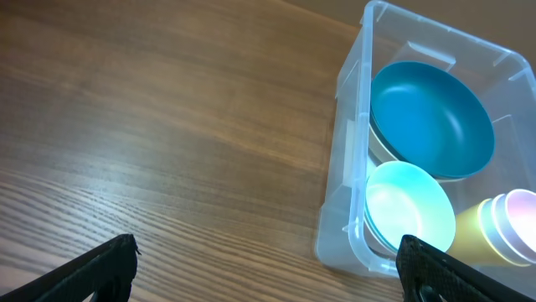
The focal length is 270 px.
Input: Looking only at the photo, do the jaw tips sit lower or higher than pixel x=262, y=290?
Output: higher
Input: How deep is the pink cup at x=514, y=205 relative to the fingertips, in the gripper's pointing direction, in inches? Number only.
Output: 6.5
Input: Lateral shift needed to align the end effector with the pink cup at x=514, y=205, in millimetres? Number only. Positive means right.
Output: 266
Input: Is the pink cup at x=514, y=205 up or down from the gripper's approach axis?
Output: down
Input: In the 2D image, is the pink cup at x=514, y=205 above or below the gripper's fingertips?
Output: above
